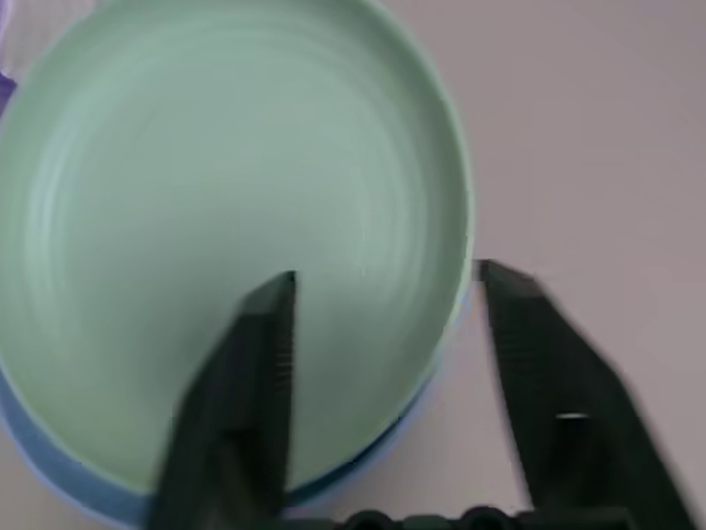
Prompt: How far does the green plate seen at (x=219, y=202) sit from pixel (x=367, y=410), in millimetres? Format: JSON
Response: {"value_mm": 103}

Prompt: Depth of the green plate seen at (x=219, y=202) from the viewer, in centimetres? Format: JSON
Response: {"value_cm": 22.5}

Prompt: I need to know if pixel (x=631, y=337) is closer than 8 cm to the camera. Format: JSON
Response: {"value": false}

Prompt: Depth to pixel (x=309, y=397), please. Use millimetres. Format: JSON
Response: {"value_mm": 193}

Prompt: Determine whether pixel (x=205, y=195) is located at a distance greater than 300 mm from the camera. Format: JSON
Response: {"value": false}

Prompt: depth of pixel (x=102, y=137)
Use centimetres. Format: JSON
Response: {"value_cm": 23.3}

